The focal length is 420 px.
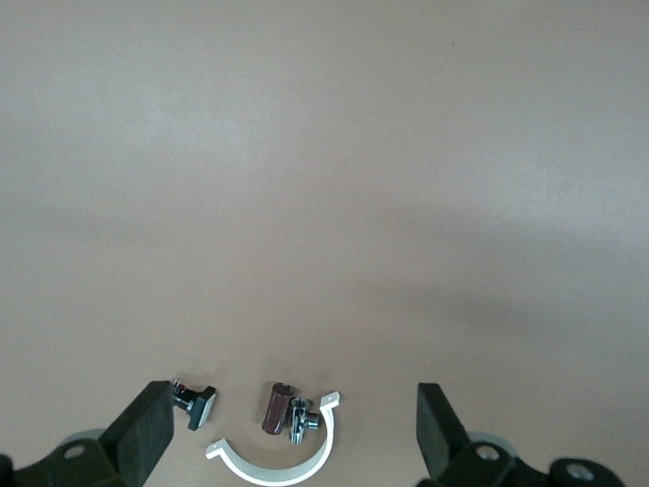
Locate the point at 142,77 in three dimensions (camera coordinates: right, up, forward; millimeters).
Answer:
(-218, 198, 494)

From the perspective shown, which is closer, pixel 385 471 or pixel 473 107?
pixel 473 107

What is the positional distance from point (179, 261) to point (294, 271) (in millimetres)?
148

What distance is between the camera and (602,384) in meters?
0.556

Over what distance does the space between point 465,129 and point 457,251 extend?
0.149 meters

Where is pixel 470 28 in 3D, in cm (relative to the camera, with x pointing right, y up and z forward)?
(16.8, 24.8, 48.1)

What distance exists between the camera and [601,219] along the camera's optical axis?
1.698 ft

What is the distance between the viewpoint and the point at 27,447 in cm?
57.9

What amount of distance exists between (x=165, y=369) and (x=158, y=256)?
0.511 feet

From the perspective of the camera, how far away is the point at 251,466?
0.578 m

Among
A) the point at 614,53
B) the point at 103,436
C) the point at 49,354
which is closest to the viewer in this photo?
the point at 103,436

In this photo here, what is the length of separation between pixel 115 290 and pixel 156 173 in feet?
0.539

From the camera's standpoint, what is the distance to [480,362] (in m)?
0.551

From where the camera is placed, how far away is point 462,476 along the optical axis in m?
0.096

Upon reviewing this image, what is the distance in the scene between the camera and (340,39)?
1.589 ft

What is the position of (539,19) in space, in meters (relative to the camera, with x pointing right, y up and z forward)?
(0.246, 0.257, 0.479)

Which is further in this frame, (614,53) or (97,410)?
(97,410)

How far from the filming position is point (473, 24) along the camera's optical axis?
0.480 metres

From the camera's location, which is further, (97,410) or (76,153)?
(97,410)

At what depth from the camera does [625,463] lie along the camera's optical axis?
576 mm

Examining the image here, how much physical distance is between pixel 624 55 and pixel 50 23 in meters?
0.670

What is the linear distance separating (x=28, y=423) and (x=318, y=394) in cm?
41.1

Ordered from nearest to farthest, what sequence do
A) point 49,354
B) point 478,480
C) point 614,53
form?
point 478,480, point 614,53, point 49,354
